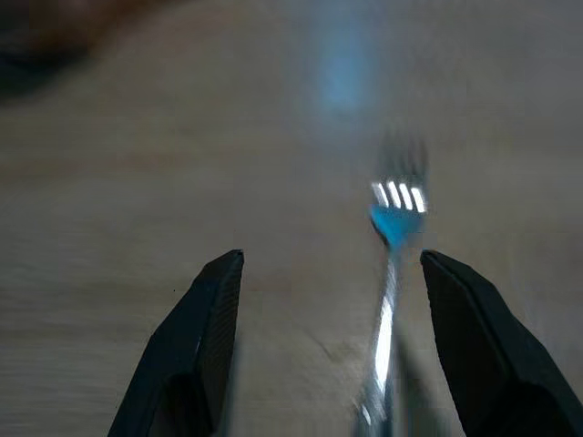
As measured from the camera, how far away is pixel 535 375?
64 millimetres

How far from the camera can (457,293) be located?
8.3cm

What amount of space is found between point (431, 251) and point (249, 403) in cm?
7.6

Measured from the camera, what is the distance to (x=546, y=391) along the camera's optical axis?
0.061 m

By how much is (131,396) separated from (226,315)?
2.6cm

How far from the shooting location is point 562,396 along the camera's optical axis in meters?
0.061

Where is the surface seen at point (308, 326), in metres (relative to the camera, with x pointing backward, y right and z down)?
(-0.141, 0.006, 0.043)

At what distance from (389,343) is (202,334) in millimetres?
74

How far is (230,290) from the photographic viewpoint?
89 millimetres

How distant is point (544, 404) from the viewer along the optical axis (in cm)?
6.2

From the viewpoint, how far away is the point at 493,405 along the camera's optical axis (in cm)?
6.7

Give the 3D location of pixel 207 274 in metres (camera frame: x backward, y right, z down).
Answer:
(-0.090, -0.020, 0.015)

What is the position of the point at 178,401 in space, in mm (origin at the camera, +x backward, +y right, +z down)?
(-64, -19, 33)

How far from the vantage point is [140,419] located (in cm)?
5.7

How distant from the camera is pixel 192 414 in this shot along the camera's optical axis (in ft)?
0.218
